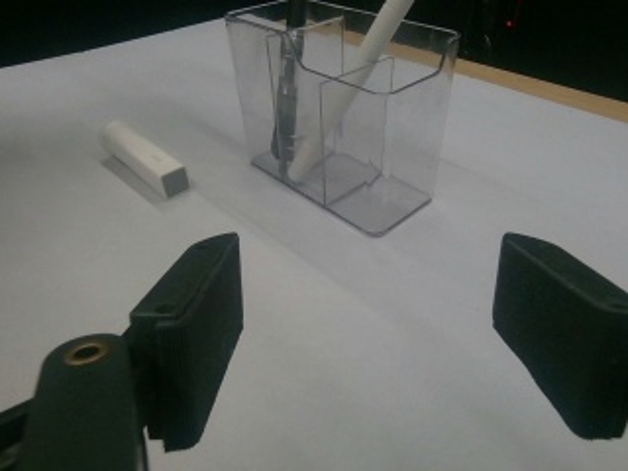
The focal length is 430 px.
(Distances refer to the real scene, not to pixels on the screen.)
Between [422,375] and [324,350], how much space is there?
0.142 ft

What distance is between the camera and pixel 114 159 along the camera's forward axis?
32.8 cm

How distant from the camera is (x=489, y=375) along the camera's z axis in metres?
0.177

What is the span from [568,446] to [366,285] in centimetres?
10.7

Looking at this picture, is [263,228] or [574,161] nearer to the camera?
[263,228]

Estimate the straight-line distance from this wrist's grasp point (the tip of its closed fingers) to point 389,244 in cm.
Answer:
13.4

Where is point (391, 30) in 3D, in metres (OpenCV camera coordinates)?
(0.042, -0.111, 0.229)

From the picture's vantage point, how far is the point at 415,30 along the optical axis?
0.231m

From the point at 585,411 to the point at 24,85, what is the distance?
553 mm

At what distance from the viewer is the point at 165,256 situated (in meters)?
0.242

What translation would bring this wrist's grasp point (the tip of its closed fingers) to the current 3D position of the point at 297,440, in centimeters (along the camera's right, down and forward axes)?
(-1.8, 7.0, 4.7)

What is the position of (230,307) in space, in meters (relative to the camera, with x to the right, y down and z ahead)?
(-0.017, 0.015, 0.090)

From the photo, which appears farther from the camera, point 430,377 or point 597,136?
point 597,136

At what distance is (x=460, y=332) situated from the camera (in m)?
0.194

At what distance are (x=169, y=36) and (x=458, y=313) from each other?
21.91 inches

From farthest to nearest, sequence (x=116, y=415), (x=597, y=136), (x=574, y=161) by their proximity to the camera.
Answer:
1. (x=597, y=136)
2. (x=574, y=161)
3. (x=116, y=415)

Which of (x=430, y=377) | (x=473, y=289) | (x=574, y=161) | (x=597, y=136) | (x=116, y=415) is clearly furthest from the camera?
(x=597, y=136)

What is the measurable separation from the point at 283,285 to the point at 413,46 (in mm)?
149

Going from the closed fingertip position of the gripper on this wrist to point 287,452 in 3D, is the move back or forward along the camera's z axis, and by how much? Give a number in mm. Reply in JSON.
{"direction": "forward", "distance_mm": 44}

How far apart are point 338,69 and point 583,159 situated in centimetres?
19.2

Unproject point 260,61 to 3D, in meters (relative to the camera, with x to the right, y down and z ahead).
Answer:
(-0.031, -0.100, 0.245)

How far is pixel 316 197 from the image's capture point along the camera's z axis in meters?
0.268

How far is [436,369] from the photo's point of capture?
18.0 cm

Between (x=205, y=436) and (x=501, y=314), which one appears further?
(x=205, y=436)

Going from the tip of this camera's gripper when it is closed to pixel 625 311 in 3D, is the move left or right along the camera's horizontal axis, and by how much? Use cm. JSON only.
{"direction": "right", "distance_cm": 3.5}

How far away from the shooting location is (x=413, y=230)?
25.2 cm

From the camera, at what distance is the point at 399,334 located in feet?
0.639
